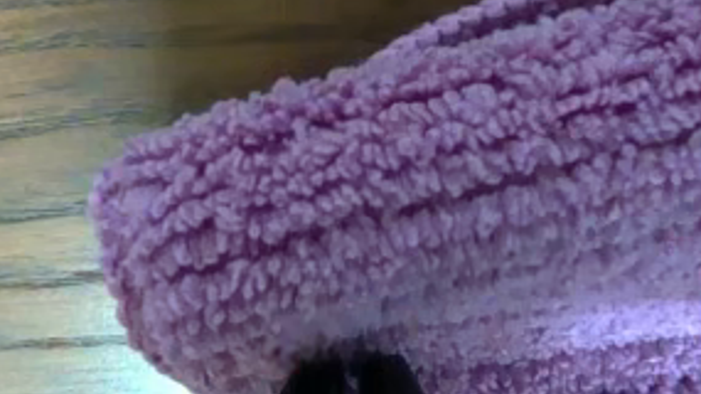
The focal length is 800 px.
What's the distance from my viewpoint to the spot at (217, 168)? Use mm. I'd say 91 millimeters.
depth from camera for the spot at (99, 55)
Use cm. Somewhere near 10.2 centimeters.
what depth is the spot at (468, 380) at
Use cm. The spot at (468, 380) sits about 10.6 centimeters away.
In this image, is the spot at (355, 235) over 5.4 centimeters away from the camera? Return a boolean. true
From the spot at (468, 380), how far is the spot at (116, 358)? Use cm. Estimated: 5.0 centimeters.
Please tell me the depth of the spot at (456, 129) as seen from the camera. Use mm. It's about 88 millimeters away.
